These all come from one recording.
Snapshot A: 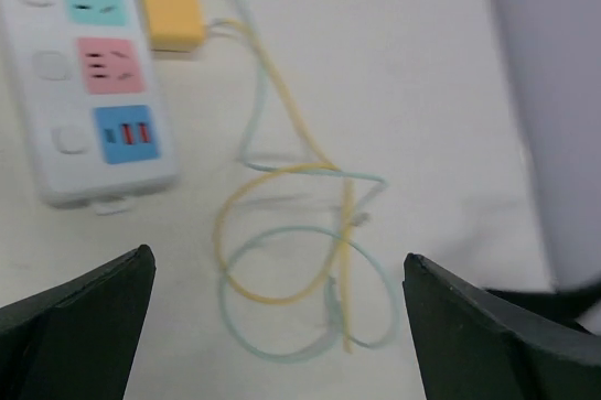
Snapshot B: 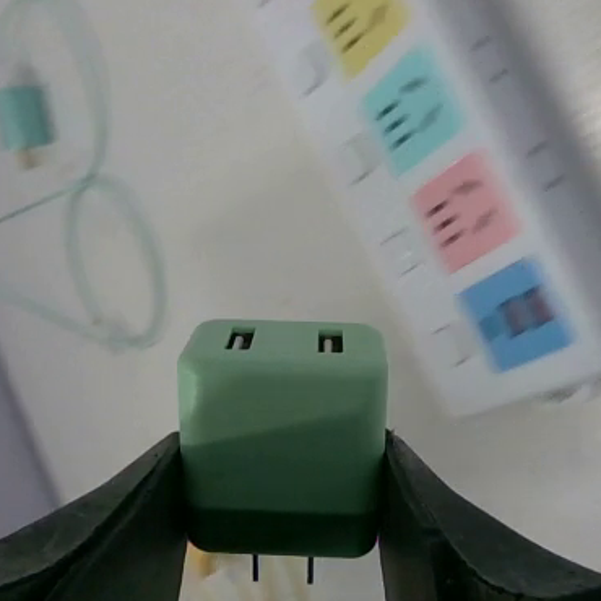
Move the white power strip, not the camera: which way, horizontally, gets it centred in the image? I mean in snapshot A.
Right

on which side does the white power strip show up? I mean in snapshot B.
Right

